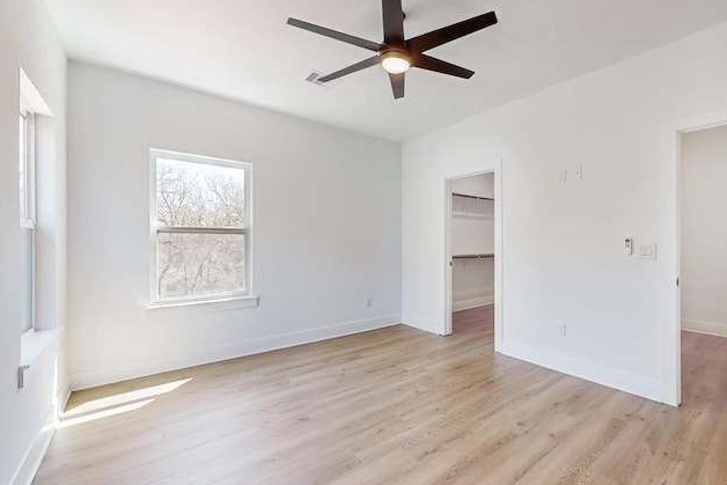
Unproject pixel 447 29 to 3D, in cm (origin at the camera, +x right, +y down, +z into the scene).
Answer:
(46, -118, 187)

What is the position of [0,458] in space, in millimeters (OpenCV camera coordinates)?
(-1534, 915, 1429)

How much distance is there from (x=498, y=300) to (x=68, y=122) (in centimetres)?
437

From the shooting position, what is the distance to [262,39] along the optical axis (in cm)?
249

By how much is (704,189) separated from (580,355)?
3.27m

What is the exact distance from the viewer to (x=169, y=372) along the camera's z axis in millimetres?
3219

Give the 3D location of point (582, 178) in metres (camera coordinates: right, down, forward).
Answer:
(2.01, -0.58, 3.09)

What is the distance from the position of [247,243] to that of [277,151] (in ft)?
3.70

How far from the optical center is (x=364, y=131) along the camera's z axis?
455 centimetres

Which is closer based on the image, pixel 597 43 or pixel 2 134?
pixel 2 134

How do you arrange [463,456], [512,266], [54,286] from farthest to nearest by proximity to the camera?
[512,266], [54,286], [463,456]

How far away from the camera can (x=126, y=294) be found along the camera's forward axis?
3038mm

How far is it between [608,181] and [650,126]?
0.48 metres

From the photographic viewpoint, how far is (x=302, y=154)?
4117 millimetres

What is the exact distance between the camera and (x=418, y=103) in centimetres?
363

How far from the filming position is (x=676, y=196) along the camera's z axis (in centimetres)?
255

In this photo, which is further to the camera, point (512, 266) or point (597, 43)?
point (512, 266)

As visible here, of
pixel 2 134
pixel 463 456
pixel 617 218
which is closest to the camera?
pixel 2 134

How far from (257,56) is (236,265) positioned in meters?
2.09

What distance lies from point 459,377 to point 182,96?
376cm

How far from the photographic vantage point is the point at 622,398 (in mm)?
2665

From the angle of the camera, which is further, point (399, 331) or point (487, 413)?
point (399, 331)

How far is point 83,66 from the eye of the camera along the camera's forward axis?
2.84 metres
